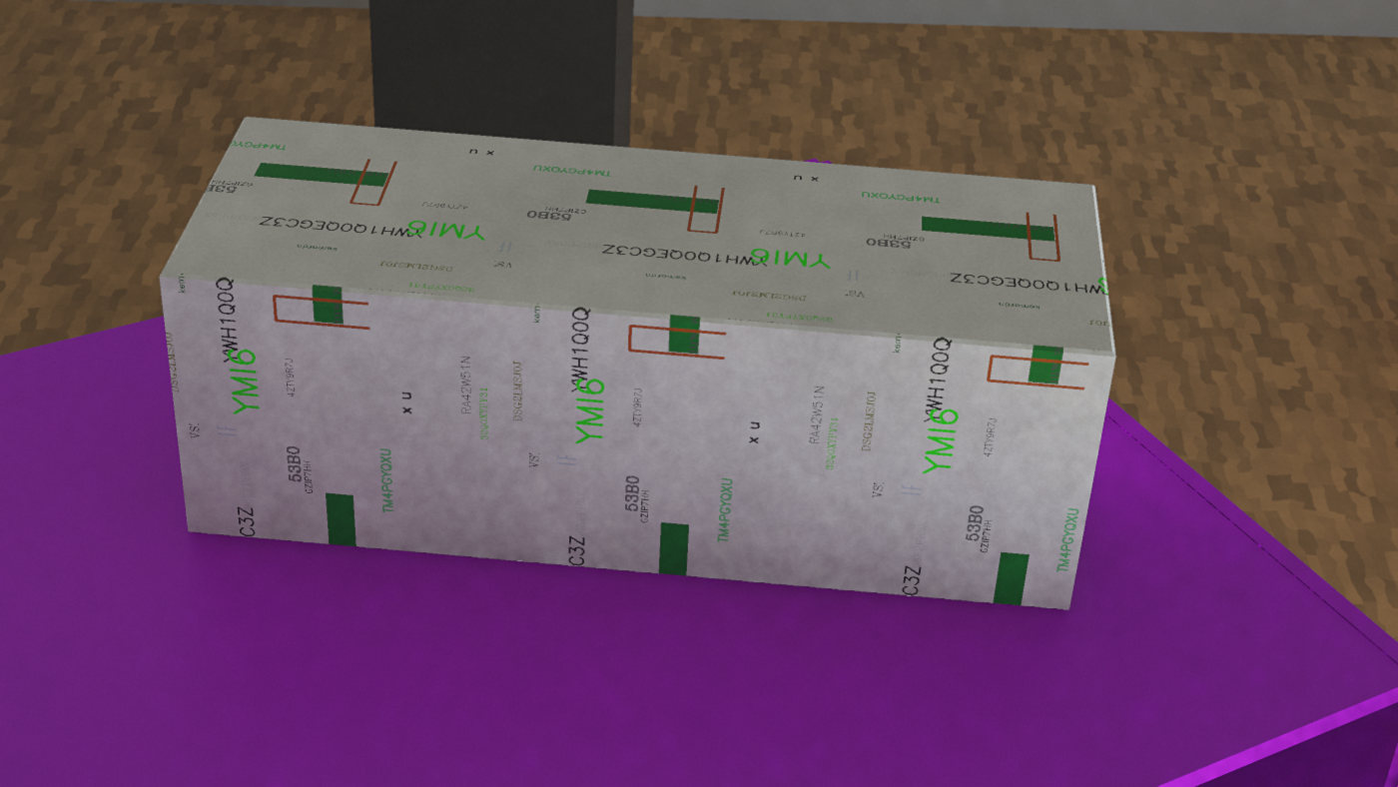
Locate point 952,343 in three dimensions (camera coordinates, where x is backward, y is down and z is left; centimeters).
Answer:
(-48.0, -1.1, -5.5)

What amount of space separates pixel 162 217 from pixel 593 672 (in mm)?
2249

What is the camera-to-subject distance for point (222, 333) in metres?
0.49

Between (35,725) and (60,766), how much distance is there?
14 mm

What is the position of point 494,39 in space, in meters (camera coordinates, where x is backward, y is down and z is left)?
(-2.109, -0.336, 0.194)

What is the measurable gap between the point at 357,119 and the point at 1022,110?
0.88m

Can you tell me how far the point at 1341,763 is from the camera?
536 mm

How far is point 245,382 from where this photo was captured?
1.646ft

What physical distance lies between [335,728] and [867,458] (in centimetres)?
13.1

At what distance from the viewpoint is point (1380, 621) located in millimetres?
2133

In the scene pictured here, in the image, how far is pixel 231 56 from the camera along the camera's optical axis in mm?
2987

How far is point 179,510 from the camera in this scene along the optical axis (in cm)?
53.6

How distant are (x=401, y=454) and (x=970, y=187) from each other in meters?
0.15

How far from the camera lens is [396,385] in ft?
1.64

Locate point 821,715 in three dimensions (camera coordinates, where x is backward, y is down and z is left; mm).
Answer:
(-488, 71, -27)

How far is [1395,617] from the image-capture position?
213.9 centimetres

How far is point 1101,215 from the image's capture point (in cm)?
274.3

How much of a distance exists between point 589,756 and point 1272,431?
201.2 cm
